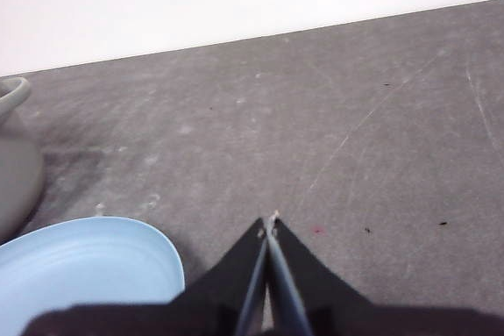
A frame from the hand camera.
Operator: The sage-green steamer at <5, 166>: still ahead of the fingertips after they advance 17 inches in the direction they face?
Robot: nope
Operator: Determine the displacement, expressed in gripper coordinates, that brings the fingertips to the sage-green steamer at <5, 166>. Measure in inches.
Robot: left by 8.6 inches, down by 2.3 inches and forward by 7.4 inches
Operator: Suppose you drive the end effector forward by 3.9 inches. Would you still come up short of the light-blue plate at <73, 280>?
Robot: yep
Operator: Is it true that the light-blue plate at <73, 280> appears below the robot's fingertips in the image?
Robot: yep
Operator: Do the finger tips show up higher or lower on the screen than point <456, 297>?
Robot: higher
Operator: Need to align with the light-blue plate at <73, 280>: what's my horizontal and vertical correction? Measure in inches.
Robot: left by 5.7 inches and down by 4.8 inches
